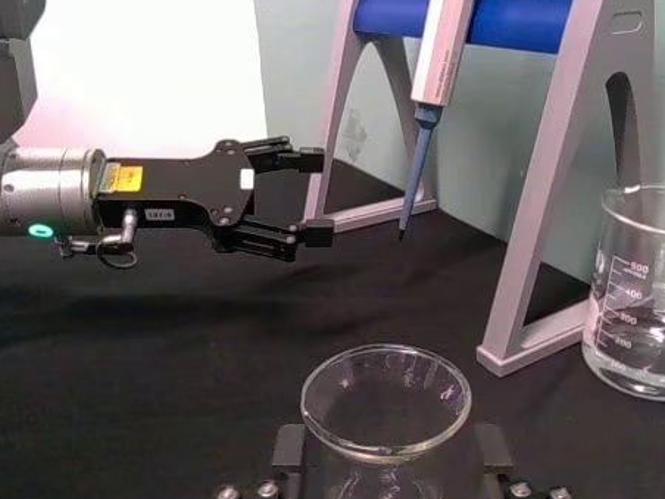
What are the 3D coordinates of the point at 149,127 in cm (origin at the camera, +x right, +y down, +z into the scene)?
(-32.9, -22.0, 106.6)

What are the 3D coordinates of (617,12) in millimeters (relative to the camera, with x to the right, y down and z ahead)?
(162, -135, 322)

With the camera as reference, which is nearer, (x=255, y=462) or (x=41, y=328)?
(x=255, y=462)

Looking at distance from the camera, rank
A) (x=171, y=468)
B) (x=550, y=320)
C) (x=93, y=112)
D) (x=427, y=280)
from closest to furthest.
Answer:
(x=171, y=468) → (x=550, y=320) → (x=427, y=280) → (x=93, y=112)

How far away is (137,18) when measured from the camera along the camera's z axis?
38.91 inches

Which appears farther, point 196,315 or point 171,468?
point 196,315

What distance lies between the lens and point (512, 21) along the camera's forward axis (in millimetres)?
379

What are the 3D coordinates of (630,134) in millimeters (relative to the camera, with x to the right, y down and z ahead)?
(198, -76, 375)

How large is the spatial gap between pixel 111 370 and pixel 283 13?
2.329 feet

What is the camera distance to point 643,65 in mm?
348

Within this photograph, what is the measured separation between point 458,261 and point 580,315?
14.7 cm

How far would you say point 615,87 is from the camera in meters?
0.36

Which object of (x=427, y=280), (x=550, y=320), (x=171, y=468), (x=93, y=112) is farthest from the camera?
(x=93, y=112)

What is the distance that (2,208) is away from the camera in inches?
14.11

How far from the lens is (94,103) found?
101.7 cm

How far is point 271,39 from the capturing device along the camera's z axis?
3.334 feet

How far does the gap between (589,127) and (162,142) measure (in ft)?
2.68

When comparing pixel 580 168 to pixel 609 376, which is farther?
pixel 580 168

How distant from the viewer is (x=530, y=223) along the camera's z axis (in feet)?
1.18

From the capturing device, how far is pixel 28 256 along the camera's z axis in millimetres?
605

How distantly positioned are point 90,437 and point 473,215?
43.6 centimetres

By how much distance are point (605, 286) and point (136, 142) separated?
91.1 cm

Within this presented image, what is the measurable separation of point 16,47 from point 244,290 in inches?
10.55
